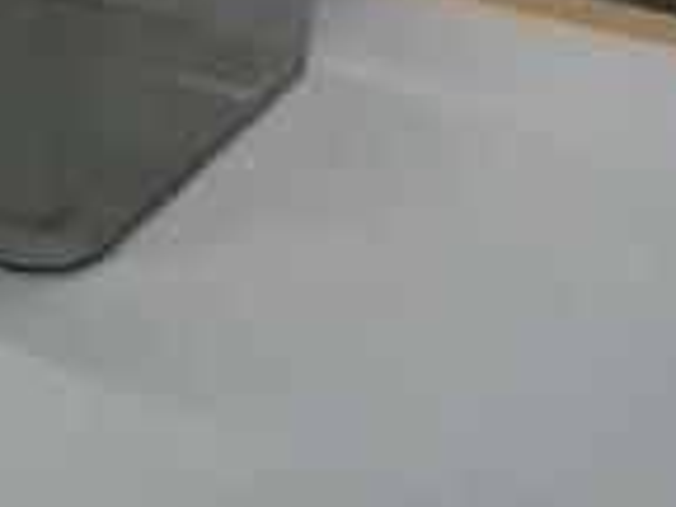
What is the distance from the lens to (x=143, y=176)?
0.849 ft

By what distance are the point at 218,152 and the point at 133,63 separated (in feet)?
0.228

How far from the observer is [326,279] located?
0.853 feet

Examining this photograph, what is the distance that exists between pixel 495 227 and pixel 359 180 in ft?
0.137

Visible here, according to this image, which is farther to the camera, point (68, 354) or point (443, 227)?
point (443, 227)

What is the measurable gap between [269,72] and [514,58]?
0.110 m

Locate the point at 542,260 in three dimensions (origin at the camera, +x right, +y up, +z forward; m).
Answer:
(0.054, -0.002, 0.280)

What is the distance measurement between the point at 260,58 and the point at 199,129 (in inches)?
1.52

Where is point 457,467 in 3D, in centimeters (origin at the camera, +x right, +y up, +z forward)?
(2.4, -4.4, 21.2)

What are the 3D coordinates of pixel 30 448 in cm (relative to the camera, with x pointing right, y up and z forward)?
(-6.2, -3.9, 19.9)

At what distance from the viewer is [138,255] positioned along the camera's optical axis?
0.257 m

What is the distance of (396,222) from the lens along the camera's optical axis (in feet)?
0.940

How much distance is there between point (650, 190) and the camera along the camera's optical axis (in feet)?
1.046

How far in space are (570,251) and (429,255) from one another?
41 millimetres

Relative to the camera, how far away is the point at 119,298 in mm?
243

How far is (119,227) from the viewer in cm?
25.7

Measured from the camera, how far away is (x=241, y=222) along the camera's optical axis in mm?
276

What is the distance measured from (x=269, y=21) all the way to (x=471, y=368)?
0.128 metres

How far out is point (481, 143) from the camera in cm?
33.1
